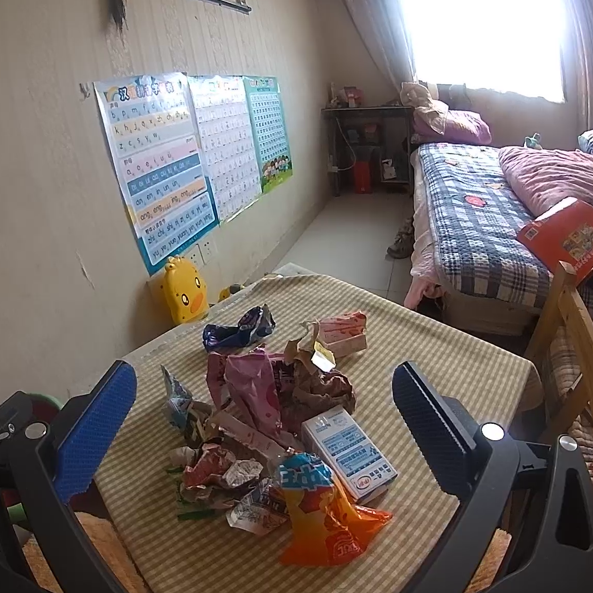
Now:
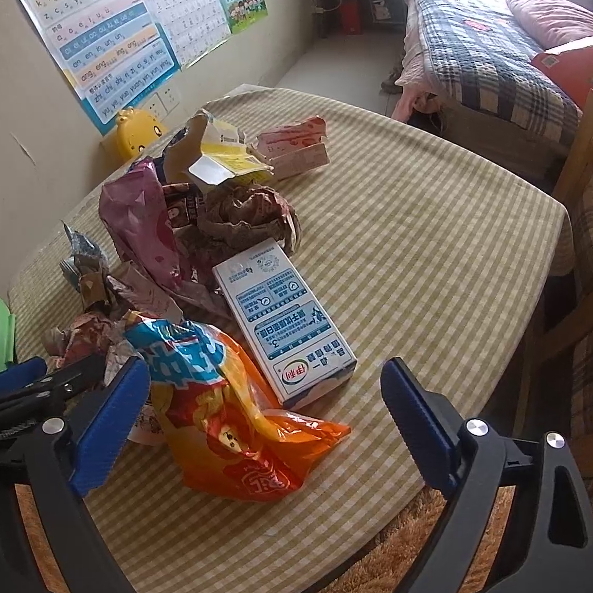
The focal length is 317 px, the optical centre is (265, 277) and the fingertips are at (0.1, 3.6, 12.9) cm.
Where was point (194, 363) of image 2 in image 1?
[323, 475]
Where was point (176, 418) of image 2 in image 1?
[306, 507]
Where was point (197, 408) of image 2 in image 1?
[321, 500]
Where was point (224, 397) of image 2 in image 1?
[335, 494]
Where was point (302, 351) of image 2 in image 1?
[366, 471]
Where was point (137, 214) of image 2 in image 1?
[255, 383]
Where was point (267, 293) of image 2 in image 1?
[342, 439]
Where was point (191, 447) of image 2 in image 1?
[311, 524]
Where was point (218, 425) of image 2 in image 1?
[329, 510]
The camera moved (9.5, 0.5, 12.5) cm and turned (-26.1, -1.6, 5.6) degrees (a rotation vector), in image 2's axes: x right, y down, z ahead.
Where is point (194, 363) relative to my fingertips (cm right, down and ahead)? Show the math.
In image 1: (323, 475)
Lens distortion: too large to triangulate
Depth by eye: about 13.6 cm
Right of the camera: about -3.2 cm
Down from the camera: about 3.9 cm
From the fingertips = (right, down, depth) - fingertips = (-3.2, 3.9, 13.6) - (0.1, 3.6, 12.9) = (-3.3, 0.3, 0.7) cm
Between the fingers? maybe
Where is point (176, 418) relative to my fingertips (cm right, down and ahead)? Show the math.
In image 1: (306, 507)
Lens distortion: too large to triangulate
Depth by eye: about 13.9 cm
Right of the camera: about -4.3 cm
Down from the camera: about 6.9 cm
From the fingertips = (right, down, depth) - fingertips = (-4.3, 6.9, 13.9) - (0.1, 3.6, 12.9) = (-4.4, 3.3, 1.0) cm
Between the fingers? no
